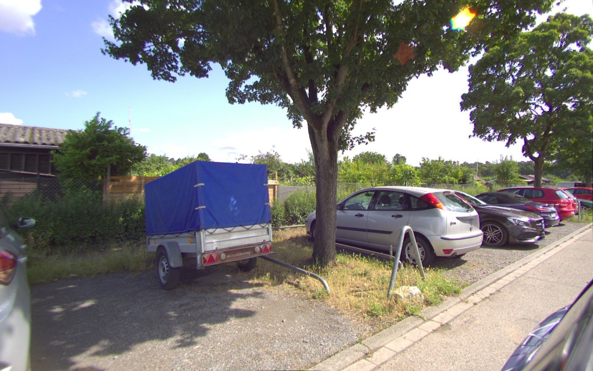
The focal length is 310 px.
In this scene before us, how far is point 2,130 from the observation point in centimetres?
864

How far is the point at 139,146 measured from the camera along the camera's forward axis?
346 inches

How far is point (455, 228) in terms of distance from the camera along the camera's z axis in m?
5.35

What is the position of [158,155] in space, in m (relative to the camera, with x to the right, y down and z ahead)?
(-14.42, -2.76, 33.09)

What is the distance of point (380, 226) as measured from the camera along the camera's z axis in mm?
6252

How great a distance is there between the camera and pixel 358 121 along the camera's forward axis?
6.72 meters

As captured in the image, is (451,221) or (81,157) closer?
(451,221)

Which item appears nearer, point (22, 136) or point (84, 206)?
point (84, 206)

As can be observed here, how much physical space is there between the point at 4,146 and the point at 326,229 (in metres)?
8.37

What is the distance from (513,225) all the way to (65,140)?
11261 millimetres

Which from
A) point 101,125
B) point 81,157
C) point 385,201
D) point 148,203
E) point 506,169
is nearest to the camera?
point 148,203

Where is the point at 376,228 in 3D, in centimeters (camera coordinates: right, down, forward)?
(175, 93, 637)

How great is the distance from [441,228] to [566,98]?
46.6ft

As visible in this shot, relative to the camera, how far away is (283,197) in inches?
473

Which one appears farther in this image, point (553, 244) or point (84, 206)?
point (553, 244)

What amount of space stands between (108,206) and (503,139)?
56.1 ft

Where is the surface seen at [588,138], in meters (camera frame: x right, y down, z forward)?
(11.67, -1.66, 12.08)

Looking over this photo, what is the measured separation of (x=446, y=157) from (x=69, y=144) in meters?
33.7

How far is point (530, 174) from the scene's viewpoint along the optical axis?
45.8m

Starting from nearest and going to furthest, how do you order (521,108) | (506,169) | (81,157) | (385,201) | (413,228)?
(413,228) → (385,201) → (81,157) → (521,108) → (506,169)

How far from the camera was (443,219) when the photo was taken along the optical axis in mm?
5371

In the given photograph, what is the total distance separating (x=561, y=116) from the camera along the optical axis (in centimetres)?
1425

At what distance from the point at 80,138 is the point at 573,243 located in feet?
42.7
